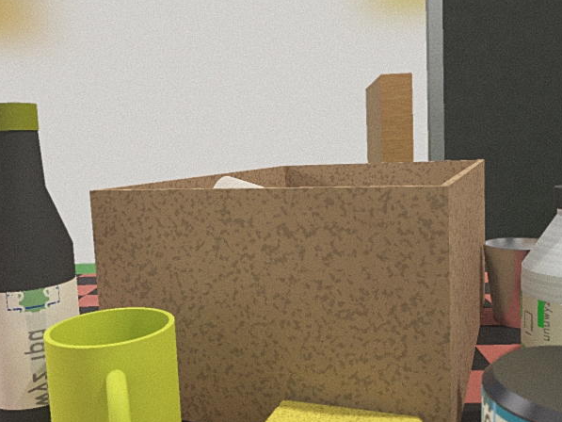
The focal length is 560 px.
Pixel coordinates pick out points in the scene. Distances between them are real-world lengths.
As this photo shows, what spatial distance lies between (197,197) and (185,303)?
0.254ft

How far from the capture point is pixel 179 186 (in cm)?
52.5

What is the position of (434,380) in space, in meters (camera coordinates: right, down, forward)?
(0.092, 0.102, 0.339)

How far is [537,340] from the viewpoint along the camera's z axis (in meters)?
0.343

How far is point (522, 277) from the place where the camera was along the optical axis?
35.7 cm

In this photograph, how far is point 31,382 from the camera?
35.3cm

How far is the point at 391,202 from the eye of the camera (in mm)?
336

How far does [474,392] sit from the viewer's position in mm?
439

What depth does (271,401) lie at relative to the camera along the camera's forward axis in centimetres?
38.4

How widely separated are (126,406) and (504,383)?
175mm

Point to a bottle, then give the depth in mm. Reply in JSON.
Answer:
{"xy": [21, 272], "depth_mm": 345}

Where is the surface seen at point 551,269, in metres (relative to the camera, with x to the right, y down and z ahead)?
(0.160, 0.035, 0.333)

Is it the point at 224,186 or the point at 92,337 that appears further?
the point at 224,186

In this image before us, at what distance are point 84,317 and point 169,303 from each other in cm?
6.7

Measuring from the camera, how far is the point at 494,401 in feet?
0.644

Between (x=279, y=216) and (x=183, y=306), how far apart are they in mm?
102

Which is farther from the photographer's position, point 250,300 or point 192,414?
point 192,414

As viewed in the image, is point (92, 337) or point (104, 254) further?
point (104, 254)
